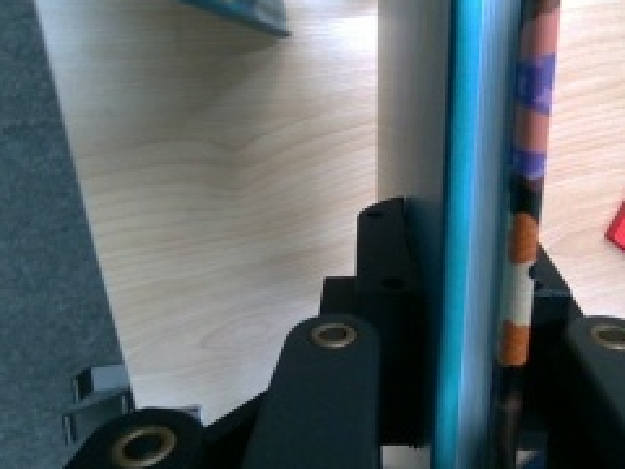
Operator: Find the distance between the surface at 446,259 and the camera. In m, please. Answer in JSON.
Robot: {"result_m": 0.069}
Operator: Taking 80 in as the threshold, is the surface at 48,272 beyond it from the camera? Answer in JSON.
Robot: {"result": false}
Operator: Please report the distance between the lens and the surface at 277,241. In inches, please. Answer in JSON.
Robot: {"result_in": 15.0}
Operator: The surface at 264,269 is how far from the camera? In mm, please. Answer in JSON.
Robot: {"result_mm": 383}
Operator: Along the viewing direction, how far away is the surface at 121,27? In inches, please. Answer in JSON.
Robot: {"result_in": 13.5}
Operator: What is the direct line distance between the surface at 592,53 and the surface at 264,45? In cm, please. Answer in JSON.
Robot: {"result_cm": 25.7}
